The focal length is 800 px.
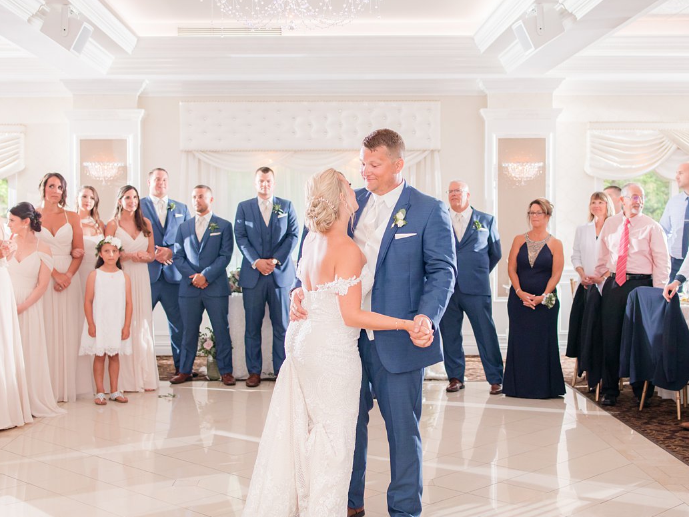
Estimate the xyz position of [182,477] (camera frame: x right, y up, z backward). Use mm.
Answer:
(-911, -1234, -4574)

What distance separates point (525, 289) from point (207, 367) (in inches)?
132

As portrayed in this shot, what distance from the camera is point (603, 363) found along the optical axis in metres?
6.50

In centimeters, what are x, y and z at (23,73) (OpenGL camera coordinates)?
(-373, 216, -958)

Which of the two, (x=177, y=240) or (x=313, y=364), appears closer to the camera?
(x=313, y=364)

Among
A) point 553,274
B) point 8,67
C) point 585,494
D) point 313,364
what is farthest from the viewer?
point 8,67

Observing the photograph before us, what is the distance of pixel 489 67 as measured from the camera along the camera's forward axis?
29.9 ft

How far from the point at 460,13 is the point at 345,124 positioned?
1.98m

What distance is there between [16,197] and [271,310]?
439 cm

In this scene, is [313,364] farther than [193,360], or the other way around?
[193,360]

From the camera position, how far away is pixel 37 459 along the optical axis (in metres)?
5.01

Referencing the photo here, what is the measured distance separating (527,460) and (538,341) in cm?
199

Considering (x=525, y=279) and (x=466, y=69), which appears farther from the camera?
(x=466, y=69)

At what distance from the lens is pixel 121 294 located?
681cm

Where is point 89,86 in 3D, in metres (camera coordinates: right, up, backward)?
(-2.99, 2.02, -9.59)

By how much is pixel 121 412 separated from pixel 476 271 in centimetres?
320

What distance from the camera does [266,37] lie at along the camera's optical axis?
8939 millimetres

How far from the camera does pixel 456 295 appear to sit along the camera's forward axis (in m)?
7.13

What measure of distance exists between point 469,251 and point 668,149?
420cm

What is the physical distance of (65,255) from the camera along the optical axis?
267 inches

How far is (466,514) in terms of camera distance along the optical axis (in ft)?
12.7

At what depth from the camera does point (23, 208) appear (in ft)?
20.7

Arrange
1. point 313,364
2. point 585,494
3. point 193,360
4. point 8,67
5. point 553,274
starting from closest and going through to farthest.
point 313,364, point 585,494, point 553,274, point 193,360, point 8,67
